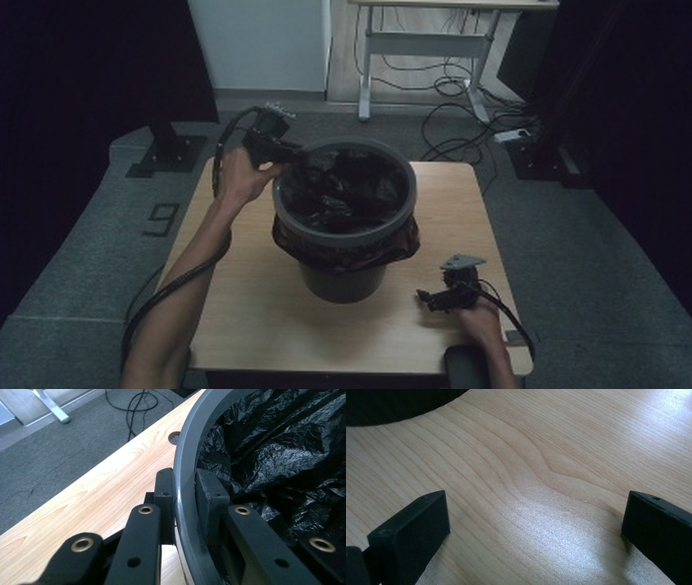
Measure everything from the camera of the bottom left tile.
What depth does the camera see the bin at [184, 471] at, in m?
Around 0.101 meters.
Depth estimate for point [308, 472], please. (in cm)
Around 17.5 centimeters.
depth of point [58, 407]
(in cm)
Around 140.7 centimeters.
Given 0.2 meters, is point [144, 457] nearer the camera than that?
Nope.
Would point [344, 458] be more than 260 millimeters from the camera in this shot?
Nope.
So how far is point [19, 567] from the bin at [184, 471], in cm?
Around 40.3 centimeters.
